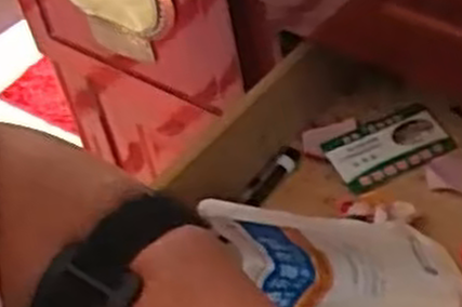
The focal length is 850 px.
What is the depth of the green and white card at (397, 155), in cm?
63.6
